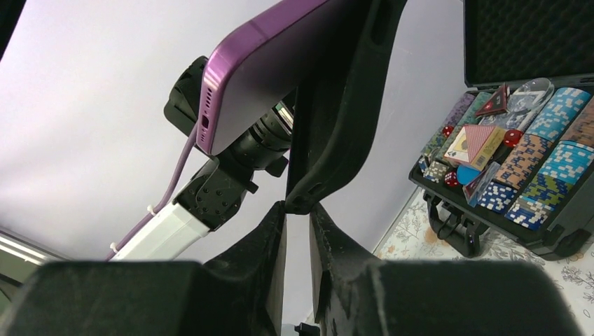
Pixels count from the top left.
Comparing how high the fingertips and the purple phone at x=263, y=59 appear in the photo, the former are lower.
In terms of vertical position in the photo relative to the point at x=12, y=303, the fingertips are further up.
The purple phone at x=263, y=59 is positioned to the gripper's left.
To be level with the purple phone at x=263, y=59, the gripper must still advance 0.6 in.
